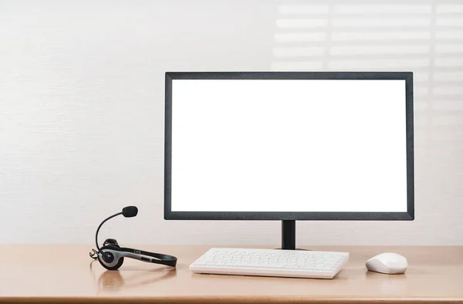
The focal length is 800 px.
Quick check: how far is the headset at [119, 252] from the computer monitor at [289, 146]?
Answer: 0.41 m
Depth estimate for the white keyboard, please.
Answer: 1.53 m
Which of these two is further from the camera: point [268, 21], the computer mouse at [387, 263]?
Answer: point [268, 21]
